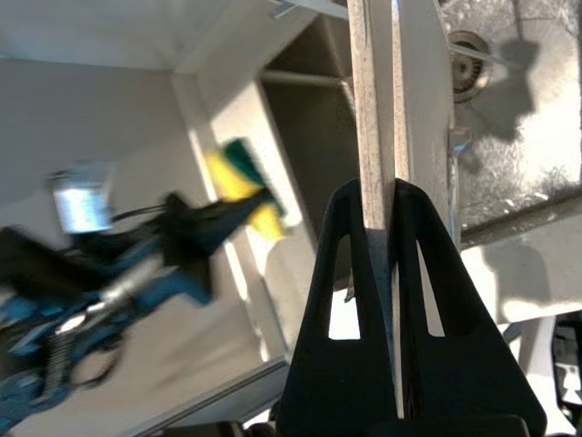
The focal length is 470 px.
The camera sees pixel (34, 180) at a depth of 81.4 centimetres.
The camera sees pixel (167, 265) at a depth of 38.0 centimetres.
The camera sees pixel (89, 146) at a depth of 89.1 centimetres.
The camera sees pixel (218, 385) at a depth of 87.4 centimetres.
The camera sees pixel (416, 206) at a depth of 11.9 centimetres.
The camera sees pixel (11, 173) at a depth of 79.8 centimetres.
